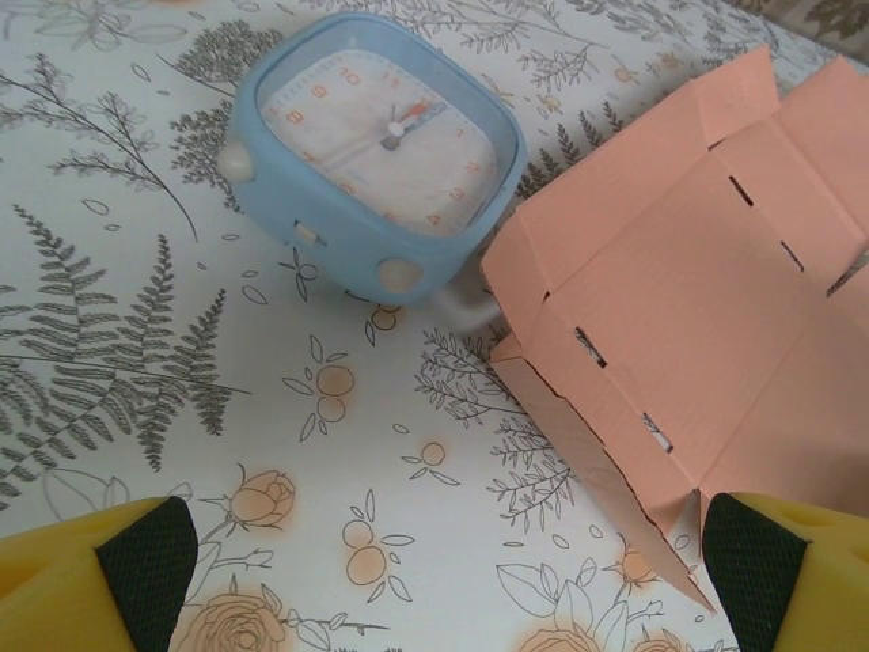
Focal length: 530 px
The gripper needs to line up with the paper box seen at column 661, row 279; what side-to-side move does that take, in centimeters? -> Best guess: 9.6 centimeters right.
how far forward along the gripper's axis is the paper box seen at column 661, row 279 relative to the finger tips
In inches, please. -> I'd say 5.9 inches.
